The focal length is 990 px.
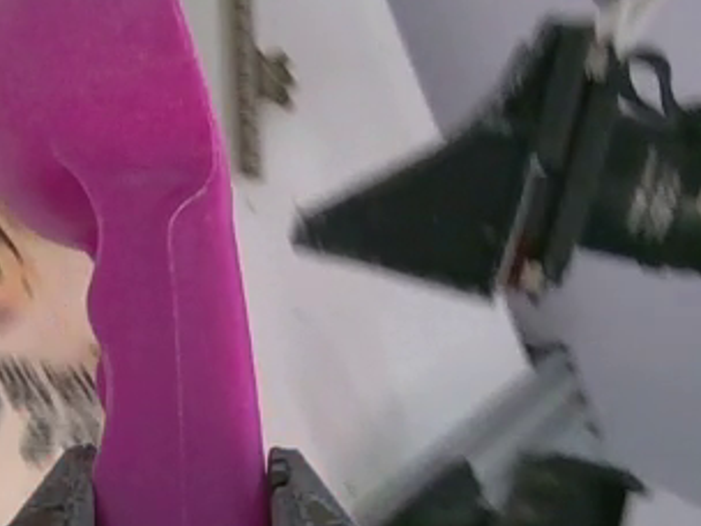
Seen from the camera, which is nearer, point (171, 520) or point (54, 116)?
point (171, 520)

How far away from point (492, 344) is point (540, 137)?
0.47m

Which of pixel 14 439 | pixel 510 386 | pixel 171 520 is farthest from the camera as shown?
pixel 510 386

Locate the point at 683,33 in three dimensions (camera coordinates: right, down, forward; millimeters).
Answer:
(235, -163, 773)

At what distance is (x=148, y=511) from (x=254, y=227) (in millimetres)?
504

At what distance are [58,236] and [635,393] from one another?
776 millimetres

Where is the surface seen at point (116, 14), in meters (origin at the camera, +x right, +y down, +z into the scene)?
(-0.038, -0.040, 0.160)

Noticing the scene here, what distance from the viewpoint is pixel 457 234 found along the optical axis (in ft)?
1.22

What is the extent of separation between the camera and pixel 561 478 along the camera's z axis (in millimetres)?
569

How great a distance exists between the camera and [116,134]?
155 mm

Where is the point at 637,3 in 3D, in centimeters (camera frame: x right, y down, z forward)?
(10.0, -9.2, 38.3)

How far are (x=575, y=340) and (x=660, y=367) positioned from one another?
73mm

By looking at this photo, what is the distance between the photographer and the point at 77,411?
41.9 centimetres

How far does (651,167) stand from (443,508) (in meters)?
0.32

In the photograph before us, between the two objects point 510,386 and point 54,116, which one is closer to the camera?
point 54,116

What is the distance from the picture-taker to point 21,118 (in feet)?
0.52

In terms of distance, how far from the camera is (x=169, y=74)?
15.8 centimetres

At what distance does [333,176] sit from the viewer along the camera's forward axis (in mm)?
701

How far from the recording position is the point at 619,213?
38.0cm

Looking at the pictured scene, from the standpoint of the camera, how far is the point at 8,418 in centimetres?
38.1

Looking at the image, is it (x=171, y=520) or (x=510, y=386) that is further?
(x=510, y=386)

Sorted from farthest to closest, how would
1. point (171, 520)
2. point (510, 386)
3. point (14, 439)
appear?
1. point (510, 386)
2. point (14, 439)
3. point (171, 520)

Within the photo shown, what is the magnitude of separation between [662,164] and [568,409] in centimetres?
52.0
